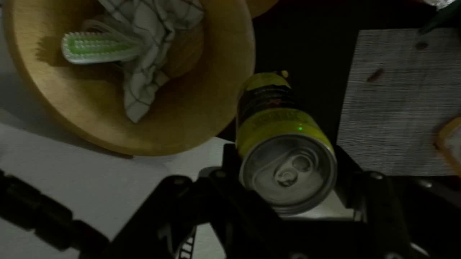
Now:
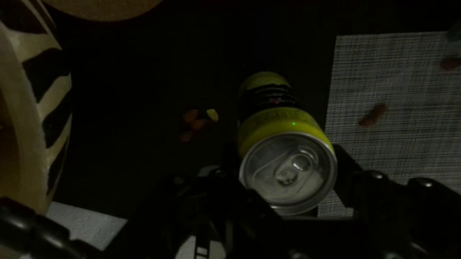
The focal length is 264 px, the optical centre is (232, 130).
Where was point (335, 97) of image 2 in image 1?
[355, 65]
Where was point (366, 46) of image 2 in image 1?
[375, 37]
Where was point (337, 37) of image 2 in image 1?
[359, 32]
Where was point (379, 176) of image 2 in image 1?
on the gripper
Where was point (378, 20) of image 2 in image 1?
[382, 23]
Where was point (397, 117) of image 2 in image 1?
[390, 77]
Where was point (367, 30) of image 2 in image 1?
[376, 28]
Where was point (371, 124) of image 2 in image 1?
[374, 81]
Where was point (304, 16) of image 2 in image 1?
[342, 20]
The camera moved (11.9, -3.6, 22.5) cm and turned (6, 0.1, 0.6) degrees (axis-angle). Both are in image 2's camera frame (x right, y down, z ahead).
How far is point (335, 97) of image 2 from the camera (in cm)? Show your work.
In image 1: (355, 65)
Lens distortion: small
Without the rotation = (355, 65) rotated by (-6, -0.1, -0.6) degrees = (351, 92)
Shift in x = 351 - 335 = 16 px
Pixels from centre = 351 - 232 = 119 px
Depth = (focal length * move right - pixels from centre * move ahead) / shift = (264 * 11.9 - 119 * 22.5) / 16 = (3141.6 - 2677.5) / 16 = 464.1 / 16 = 29.0 cm
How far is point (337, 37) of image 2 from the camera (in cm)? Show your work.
In image 1: (359, 32)
Lens distortion: small
Without the rotation = (359, 32) rotated by (-6, -0.1, -0.6) degrees = (353, 61)
Shift in y = 61 - 37 = 24 px
Pixels from centre = 61 - 130 = -69 px
Depth = (focal length * move down - pixels from centre * move ahead) / shift = (264 * (-3.6) - (-69) * 22.5) / 24 = (-950.4 - (-1552.5)) / 24 = 602.1 / 24 = 25.1 cm
